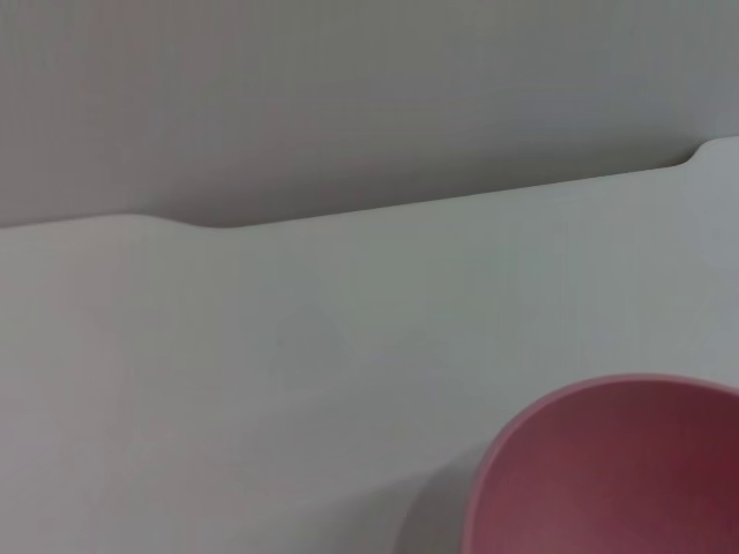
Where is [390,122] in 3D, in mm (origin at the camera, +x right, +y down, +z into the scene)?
(17, -90, 403)

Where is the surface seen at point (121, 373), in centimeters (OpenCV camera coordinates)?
(-10.4, 4.1, 30.7)

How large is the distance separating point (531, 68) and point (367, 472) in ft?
0.848

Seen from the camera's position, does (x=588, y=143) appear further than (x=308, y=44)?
Yes

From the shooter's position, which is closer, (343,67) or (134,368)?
(134,368)

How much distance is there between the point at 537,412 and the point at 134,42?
23.9 centimetres

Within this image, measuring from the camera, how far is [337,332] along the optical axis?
338mm

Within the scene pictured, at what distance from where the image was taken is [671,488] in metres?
0.252

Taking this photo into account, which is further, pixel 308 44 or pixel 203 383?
pixel 308 44

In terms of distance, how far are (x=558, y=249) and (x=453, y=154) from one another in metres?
0.089

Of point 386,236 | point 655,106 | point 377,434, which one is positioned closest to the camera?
point 377,434

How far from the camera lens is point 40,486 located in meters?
0.265

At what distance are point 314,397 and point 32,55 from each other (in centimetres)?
19.4

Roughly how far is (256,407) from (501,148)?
0.793 feet

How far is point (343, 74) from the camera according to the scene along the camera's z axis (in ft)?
1.218

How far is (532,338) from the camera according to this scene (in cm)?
34.8

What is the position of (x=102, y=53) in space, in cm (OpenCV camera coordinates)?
(-11.7, -10.2, 32.0)

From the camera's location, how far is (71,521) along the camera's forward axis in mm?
257

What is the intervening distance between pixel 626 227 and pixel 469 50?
143 millimetres

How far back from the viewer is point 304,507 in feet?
0.883

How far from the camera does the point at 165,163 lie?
14.54 inches

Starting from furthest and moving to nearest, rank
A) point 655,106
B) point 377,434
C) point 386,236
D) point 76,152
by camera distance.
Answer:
1. point 655,106
2. point 386,236
3. point 76,152
4. point 377,434

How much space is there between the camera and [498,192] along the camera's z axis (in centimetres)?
44.2
